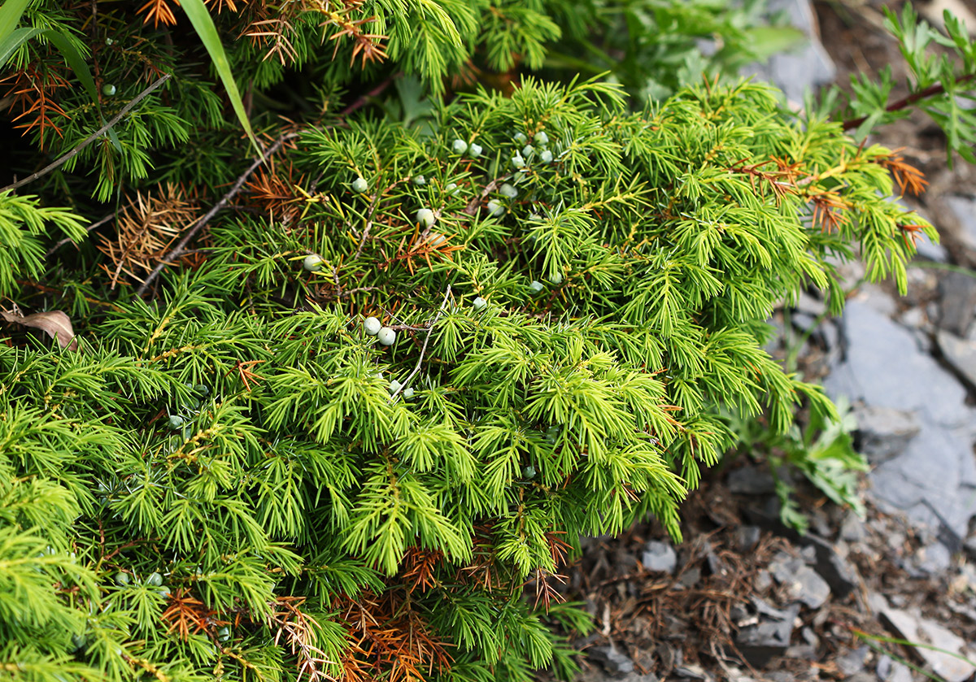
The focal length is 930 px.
Would the small green plant at <810, 458> go between two walls 4 cm apart?
no
gripper aperture needed for the thin twig at <240, 184>?
0.3 cm
Estimate which is larger: the thin twig at <240, 184> or the stone fragment at <831, 566>.
the thin twig
